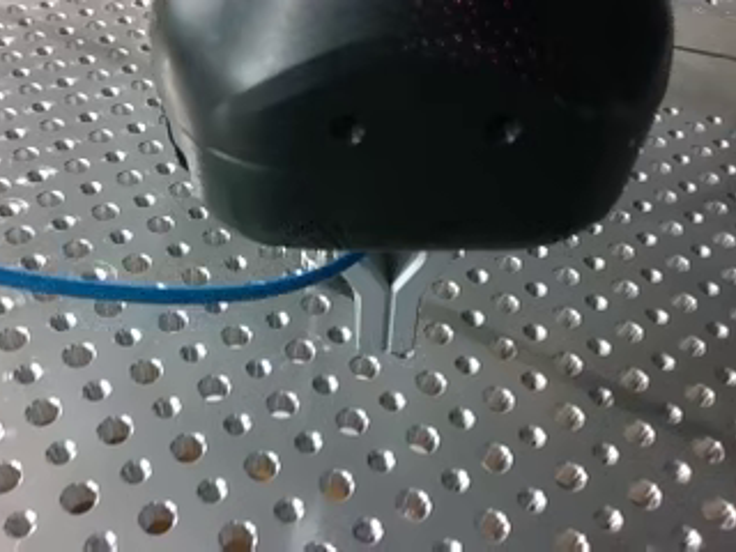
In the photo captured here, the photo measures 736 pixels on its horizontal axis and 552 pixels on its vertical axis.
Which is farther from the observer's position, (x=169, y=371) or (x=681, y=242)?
(x=681, y=242)

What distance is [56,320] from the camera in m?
0.209

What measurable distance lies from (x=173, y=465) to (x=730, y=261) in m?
0.211

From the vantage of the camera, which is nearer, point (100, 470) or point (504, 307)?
point (100, 470)

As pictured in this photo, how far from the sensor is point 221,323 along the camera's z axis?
21.4 cm

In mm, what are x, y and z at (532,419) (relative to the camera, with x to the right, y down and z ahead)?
(48, 42, 205)

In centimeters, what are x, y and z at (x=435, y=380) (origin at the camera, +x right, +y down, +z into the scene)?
(2.0, 3.2, 21.2)

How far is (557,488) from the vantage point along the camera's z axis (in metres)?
0.190

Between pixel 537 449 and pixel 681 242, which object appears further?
pixel 681 242

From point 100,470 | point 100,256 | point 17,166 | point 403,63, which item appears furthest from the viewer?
point 17,166

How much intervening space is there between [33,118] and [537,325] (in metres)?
0.208

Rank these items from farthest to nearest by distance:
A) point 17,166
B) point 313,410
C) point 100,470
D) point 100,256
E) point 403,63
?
point 17,166 → point 100,256 → point 313,410 → point 100,470 → point 403,63

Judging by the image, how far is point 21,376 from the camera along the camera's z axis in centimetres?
19.4

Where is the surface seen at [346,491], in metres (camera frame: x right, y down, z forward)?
(-0.006, 0.056, 0.182)

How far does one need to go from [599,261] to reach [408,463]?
0.378 feet

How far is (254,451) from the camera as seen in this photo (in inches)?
7.29

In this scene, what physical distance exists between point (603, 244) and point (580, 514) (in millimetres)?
112

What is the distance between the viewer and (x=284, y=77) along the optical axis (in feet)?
0.246

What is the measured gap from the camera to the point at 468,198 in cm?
8.8

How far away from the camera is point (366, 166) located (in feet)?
0.274

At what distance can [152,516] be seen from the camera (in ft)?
0.565

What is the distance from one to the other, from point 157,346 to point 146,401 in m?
0.019

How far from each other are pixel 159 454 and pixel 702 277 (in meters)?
0.196
